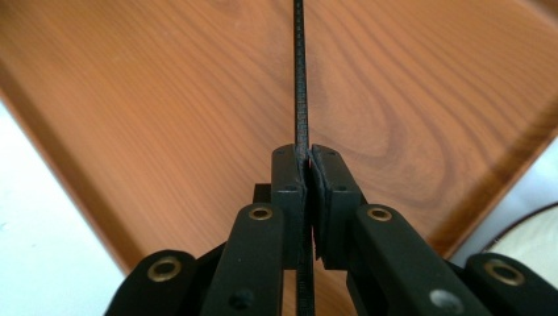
1. So how far away from us is the stick at pixel (x=300, y=79) in this picture in cm? Roughly is fine.
12 cm
2. Find the distance between the spot at (x=515, y=206) and the camera. Report lengths in cm. Roughly is fine.
14 cm
3. 35 cm: is the wooden tray at pixel (x=163, y=119) farther than that from the camera? True or false?
False
4. Given the spot at (x=375, y=248) and the spot at (x=325, y=45), return the one closer to the camera.
The spot at (x=375, y=248)
5. Out of the spot at (x=506, y=283) and the spot at (x=230, y=178), which is closer in?
The spot at (x=506, y=283)
6. How far does the camera sit from the spot at (x=459, y=229) in cm? Roughly is fine.
13 cm
